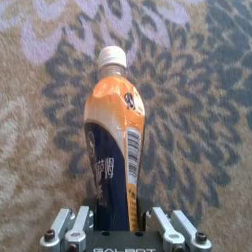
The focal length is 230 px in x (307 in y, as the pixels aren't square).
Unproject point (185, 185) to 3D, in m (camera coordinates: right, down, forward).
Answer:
(0.073, 0.055, 0.285)

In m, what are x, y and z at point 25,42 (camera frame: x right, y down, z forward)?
(-0.138, -0.086, 0.300)

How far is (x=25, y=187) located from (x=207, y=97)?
0.266 meters

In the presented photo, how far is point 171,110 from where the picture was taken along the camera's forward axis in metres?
0.320

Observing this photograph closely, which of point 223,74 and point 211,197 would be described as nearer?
point 211,197

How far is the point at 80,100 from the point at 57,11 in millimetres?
121

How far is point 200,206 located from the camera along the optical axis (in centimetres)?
28.0

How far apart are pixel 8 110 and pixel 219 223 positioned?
0.898 feet

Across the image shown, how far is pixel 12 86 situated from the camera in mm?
272

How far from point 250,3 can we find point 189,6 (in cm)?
13.8

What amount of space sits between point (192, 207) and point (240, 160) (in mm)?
94

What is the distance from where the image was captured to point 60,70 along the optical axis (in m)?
0.299

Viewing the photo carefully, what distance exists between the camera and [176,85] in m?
0.339

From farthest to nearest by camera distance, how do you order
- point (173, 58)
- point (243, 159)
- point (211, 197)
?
point (173, 58) → point (243, 159) → point (211, 197)

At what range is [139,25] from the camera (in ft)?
1.195

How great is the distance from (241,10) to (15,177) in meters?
0.443

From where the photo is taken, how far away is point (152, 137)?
297mm

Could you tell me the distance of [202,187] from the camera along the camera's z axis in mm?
290

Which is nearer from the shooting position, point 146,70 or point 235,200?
point 235,200

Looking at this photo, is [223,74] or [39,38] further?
[223,74]

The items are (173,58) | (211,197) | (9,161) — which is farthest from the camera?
(173,58)

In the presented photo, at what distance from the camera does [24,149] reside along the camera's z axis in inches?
9.81

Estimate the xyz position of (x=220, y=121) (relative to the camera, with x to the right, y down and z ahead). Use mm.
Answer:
(135, -4, 335)
